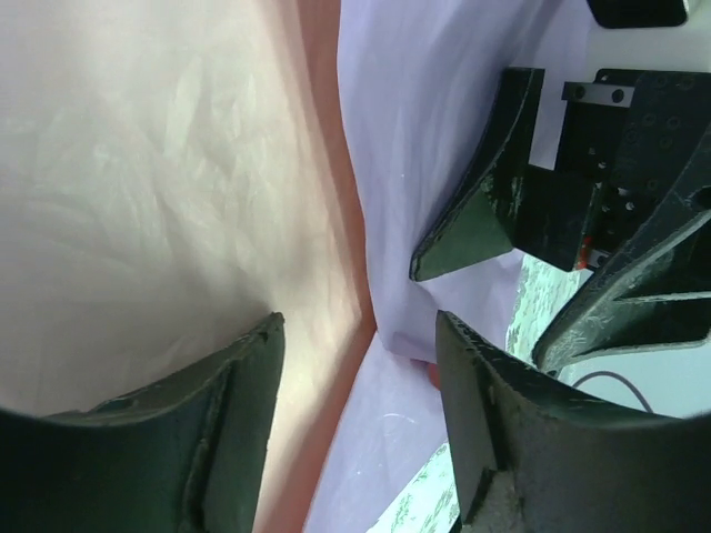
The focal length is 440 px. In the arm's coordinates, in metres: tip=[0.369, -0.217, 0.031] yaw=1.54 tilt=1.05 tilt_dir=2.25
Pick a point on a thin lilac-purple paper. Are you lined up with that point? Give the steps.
Thin lilac-purple paper: pixel (420, 61)
Where the gripper would land, going straight down: (302, 309)
Offset right in the image ≈ 0.062 m
Offset up in the image ≈ 0.094 m
Image right, in the arm's axes = (cos(yaw), sin(yaw)) = (cos(1.54), sin(1.54)) = (0.031, 1.000)
Image up, in the arm's axes = (-sin(yaw), cos(yaw)) = (-1.000, 0.031)
Move = offset right × image right + offset up × image up = 0.062 × (0.031, 1.000) + 0.094 × (-1.000, 0.031) = (-0.092, 0.065) m
Target = tip + move = (0.369, -0.217) + (-0.092, 0.065) = (0.277, -0.152) m
Distance to move = √((-0.092)² + 0.065²) = 0.113 m
Lined up (within 0.02 m)? 0.113 ≥ 0.02, so no
